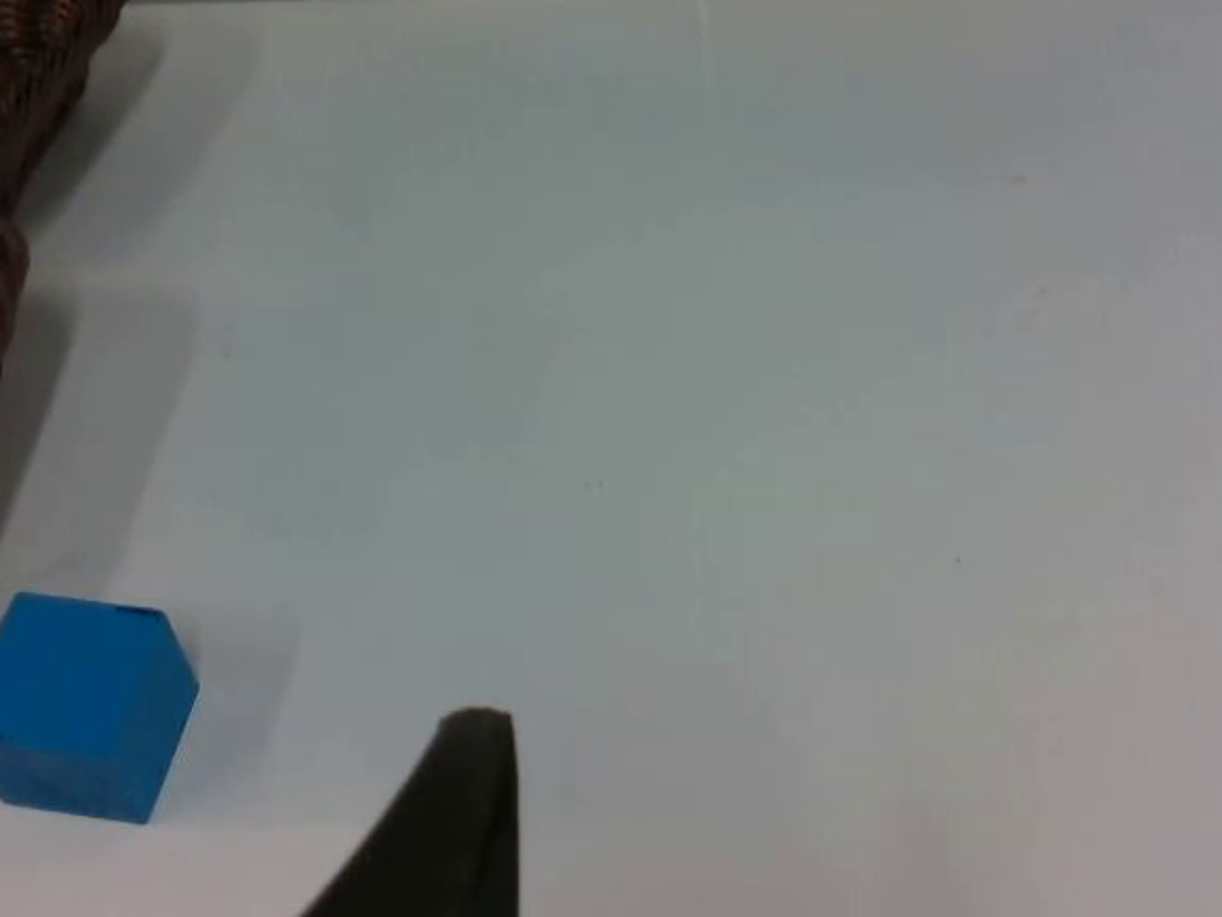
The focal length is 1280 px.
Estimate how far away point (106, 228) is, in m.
0.589
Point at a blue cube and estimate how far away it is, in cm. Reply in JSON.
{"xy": [76, 705], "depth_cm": 38.2}
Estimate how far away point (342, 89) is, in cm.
65.3
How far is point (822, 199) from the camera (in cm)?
59.2
